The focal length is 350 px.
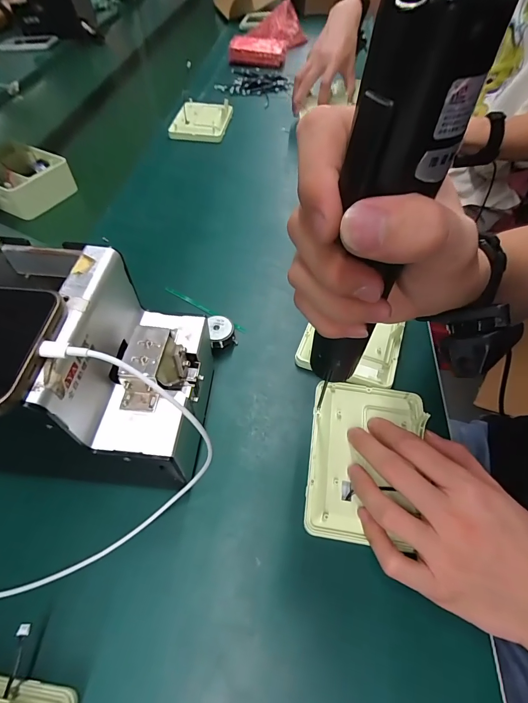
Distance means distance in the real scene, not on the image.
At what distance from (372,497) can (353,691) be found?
0.12m

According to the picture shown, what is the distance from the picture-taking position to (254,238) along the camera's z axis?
1.555 feet

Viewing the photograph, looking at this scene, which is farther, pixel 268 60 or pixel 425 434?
pixel 268 60

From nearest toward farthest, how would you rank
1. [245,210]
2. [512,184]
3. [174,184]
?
[245,210], [174,184], [512,184]

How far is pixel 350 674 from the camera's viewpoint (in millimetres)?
225

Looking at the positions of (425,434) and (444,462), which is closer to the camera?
(444,462)

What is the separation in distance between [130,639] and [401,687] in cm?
17.9

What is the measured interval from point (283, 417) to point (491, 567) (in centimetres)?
18.5

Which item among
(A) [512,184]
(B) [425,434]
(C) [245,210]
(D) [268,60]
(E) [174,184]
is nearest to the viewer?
(B) [425,434]

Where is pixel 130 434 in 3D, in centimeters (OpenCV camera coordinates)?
(-9.1, 5.6, 23.7)

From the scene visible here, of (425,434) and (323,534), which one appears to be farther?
(425,434)

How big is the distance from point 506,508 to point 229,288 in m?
0.34

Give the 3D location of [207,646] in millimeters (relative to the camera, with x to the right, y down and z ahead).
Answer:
(-37, 197, 233)

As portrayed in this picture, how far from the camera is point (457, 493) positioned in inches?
9.30

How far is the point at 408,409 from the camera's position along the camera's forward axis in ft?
1.04

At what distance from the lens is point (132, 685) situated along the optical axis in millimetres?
221

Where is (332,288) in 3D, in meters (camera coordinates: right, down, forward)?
(0.032, -0.029, 0.162)

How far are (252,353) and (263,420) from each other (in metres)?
0.08

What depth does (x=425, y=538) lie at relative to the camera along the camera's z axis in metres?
0.23

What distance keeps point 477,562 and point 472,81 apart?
0.861ft

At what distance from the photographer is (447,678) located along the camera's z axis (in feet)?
0.72

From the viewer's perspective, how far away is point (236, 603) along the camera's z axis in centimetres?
24.7

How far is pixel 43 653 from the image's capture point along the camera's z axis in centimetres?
23.1
